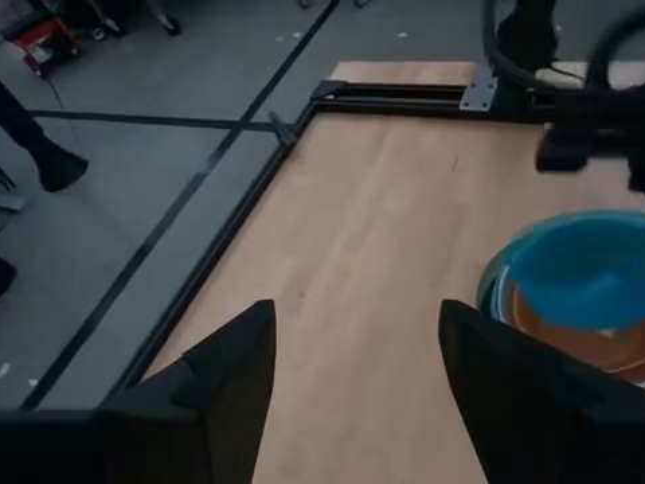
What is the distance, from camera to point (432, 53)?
7.436 feet

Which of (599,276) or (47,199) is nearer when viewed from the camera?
(599,276)

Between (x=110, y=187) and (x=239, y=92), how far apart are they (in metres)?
0.888

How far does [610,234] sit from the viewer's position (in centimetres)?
39.0

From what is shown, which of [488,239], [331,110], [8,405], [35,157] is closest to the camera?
[488,239]

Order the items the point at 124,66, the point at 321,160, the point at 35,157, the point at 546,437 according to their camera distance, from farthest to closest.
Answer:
the point at 124,66 > the point at 35,157 > the point at 321,160 > the point at 546,437

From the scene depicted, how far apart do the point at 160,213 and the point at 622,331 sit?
191.7 cm

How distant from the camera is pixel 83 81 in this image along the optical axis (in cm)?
311.6

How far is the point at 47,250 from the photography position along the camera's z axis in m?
2.016

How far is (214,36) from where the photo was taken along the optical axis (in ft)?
10.032

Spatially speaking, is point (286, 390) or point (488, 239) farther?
point (488, 239)

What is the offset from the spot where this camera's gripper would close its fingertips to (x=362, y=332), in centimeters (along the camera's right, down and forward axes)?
(4.1, 9.6, 44.6)

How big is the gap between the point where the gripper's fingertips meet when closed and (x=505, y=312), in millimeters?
324

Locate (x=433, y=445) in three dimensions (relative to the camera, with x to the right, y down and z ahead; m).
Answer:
(0.116, 0.214, 0.452)

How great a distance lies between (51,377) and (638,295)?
1766 millimetres

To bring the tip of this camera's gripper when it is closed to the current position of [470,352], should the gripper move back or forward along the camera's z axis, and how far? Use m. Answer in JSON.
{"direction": "back", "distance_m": 0.021}

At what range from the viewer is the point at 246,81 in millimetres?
2560

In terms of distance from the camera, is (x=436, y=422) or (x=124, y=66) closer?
(x=436, y=422)

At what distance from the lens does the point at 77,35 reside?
347.8cm

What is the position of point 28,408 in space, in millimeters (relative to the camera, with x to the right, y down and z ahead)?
(-1014, 573, 1479)

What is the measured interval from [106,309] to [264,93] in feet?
4.632

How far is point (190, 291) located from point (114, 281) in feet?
4.275

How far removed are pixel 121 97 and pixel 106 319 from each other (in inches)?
69.46

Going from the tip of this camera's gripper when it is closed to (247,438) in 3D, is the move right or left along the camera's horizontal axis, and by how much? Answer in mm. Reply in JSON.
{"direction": "left", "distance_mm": 24}

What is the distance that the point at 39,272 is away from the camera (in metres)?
1.933

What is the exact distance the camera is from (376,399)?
0.497 meters

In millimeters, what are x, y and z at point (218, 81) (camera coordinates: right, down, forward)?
(-632, -974, 2641)
